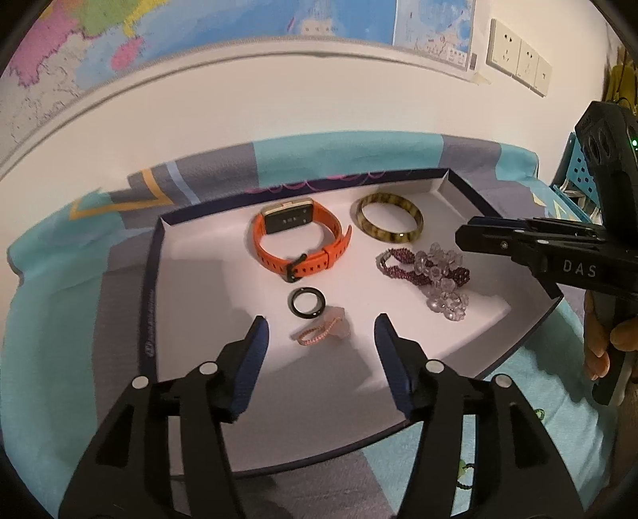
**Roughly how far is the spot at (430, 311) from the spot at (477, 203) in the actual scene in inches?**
5.5 inches

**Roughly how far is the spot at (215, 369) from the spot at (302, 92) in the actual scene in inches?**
9.9 inches

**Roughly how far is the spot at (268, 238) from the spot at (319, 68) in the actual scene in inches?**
7.2 inches

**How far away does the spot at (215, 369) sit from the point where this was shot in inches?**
2.9 inches

